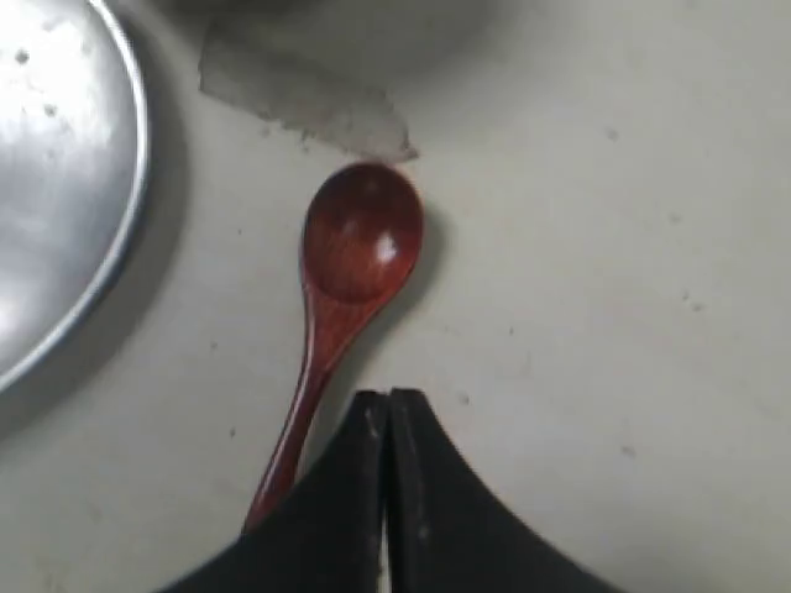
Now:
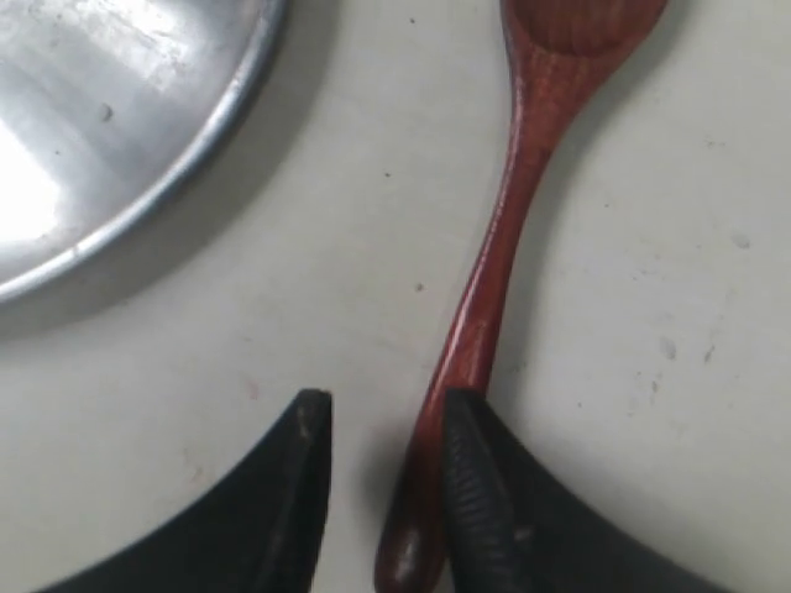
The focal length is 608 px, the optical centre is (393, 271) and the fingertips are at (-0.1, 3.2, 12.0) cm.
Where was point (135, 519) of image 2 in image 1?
out of view
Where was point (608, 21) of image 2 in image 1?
[377, 273]
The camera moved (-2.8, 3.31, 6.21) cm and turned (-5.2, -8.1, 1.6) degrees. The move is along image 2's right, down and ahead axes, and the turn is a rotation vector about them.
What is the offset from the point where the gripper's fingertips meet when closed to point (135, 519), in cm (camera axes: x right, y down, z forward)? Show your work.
Same point in image 1: out of view, so can't triangulate
Depth by eye ≈ 13.5 cm
Right of the camera = (x − centre x) × depth ÷ focal length = (135 − 393) × 13.5 ÷ 608 = -5.7 cm
Down from the camera = (y − centre y) × depth ÷ focal length = (519 − 271) × 13.5 ÷ 608 = 5.5 cm
Offset = (right, down, depth) − fingertips = (-5.7, 5.5, 13.5) − (-0.1, 3.2, 12.0) = (-5.6, 2.3, 1.5) cm
Would closing now pinch that exact spot? no
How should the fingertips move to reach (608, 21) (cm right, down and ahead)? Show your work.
Same point in image 1: (377, 273)
Lens distortion: small
Without the rotation = (377, 273) rotated by (5.2, 8.1, -1.6) degrees = (463, 217)
Shift in y = 217 − 21 = 196 px
Pixels from centre = 217 − 271 = -54 px
Depth = (focal length × move down − pixels from centre × move ahead) ÷ shift = (608 × 3.31 − (-54) × 6.21) ÷ 196 = (2012.48 − (-335.34)) ÷ 196 = 2347.82 ÷ 196 = 12.0 cm
Right of the camera = (x − centre x) × depth ÷ focal length = (608 − 393) × 12.0 ÷ 608 = 4.2 cm
Down from the camera = (y − centre y) × depth ÷ focal length = (21 − 271) × 12.0 ÷ 608 = -4.9 cm
Offset = (right, down, depth) − fingertips = (4.2, -4.9, 12.0) − (-0.1, 3.2, 12.0) = (4.3, -8.1, 0.0) cm
Would closing now pinch that exact spot? no
